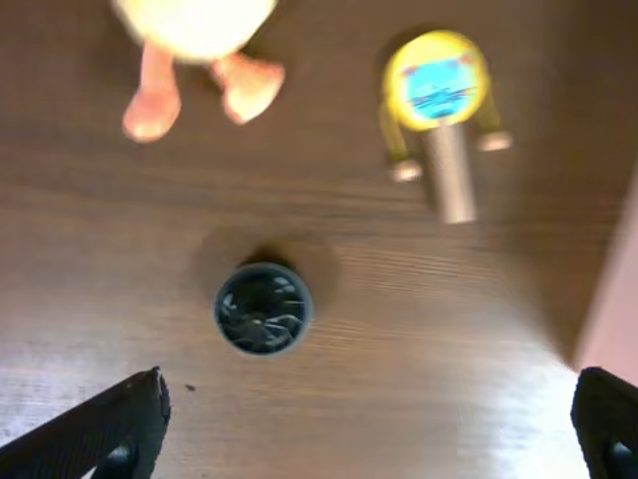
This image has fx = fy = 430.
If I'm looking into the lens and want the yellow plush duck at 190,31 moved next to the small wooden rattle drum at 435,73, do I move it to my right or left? left
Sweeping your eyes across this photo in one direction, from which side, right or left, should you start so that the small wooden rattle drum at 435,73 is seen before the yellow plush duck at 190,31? right
